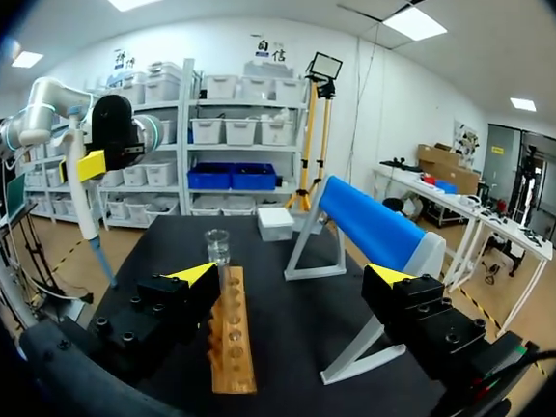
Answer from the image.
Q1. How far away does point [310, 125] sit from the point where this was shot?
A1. From the viewpoint of this photo, point [310, 125] is 170 cm away.

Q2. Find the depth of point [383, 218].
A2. The camera sees point [383, 218] at a depth of 23 cm.

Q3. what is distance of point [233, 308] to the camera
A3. From the viewpoint of this photo, point [233, 308] is 30 cm away.

